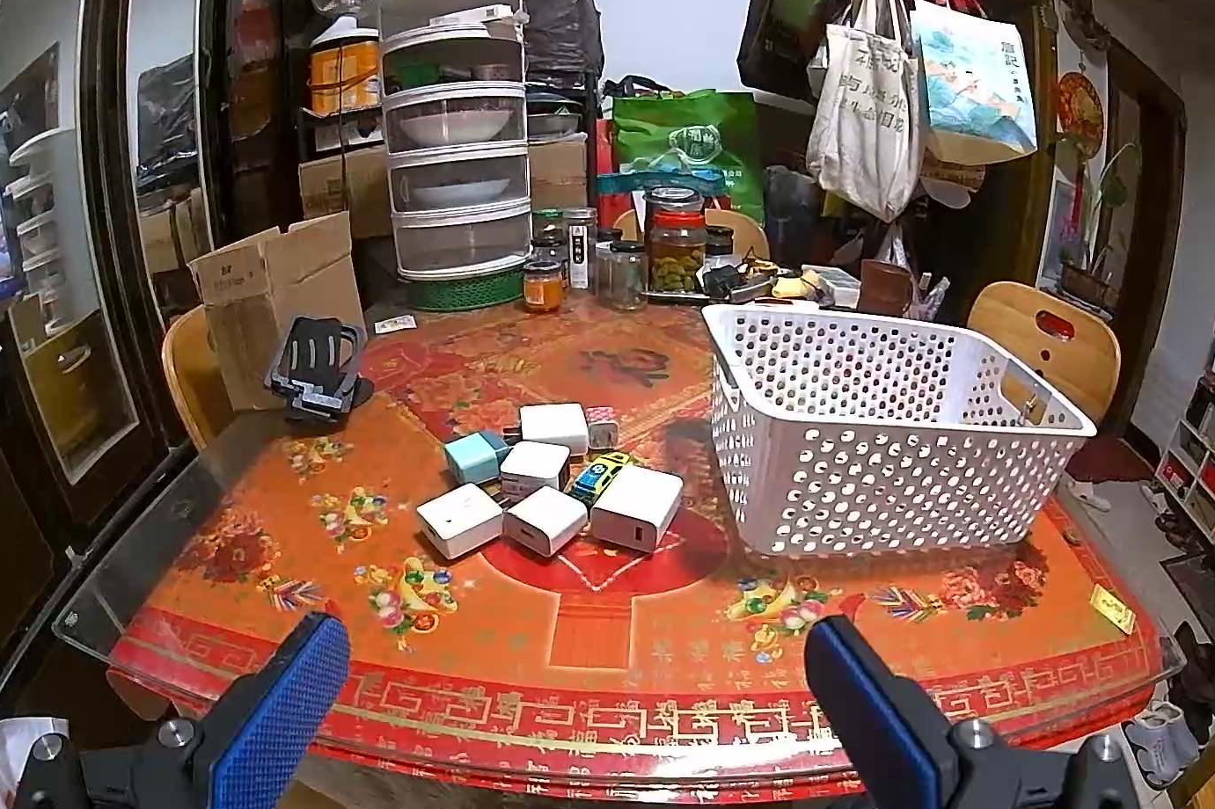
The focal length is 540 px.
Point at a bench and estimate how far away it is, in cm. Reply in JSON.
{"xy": [506, 637], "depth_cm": 32.0}
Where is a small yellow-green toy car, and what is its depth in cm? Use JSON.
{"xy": [607, 474], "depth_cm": 41.6}
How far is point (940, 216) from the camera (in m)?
1.009
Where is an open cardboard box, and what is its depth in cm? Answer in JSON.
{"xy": [277, 302], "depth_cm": 51.7}
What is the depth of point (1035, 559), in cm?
33.2
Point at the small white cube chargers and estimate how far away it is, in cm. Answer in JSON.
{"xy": [553, 477], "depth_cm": 40.8}
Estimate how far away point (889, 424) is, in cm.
28.1
